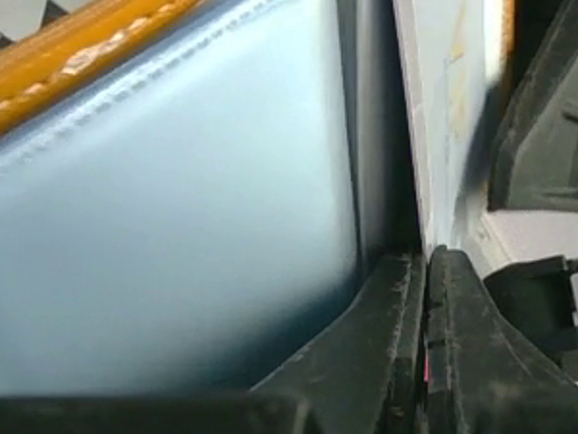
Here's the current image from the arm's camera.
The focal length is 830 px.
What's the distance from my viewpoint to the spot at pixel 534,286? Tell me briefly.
The camera sees the spot at pixel 534,286 at a depth of 53.2 centimeters.

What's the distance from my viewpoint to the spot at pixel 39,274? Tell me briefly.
The camera sees the spot at pixel 39,274 at a depth of 9.5 centimeters.

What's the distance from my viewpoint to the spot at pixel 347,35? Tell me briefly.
The camera sees the spot at pixel 347,35 at a depth of 11.5 centimeters.

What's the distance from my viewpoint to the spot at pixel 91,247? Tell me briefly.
The camera sees the spot at pixel 91,247 at a depth of 9.8 centimeters.

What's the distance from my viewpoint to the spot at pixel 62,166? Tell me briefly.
The camera sees the spot at pixel 62,166 at a depth of 9.2 centimeters.

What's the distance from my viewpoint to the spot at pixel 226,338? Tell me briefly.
The camera sees the spot at pixel 226,338 at a depth of 11.9 centimeters.

